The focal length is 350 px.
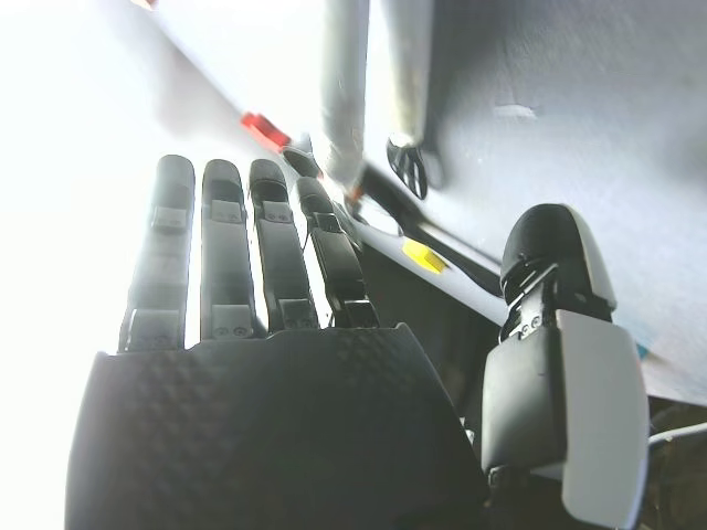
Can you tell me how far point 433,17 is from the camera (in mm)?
122
